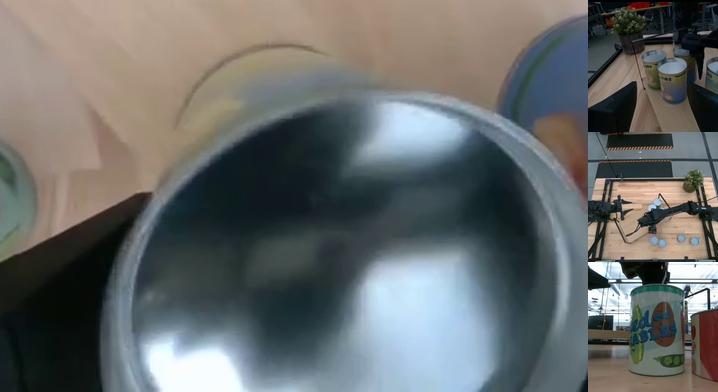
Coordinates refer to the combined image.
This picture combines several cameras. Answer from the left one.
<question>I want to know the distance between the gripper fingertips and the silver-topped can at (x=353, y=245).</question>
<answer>About 3.6 cm.</answer>
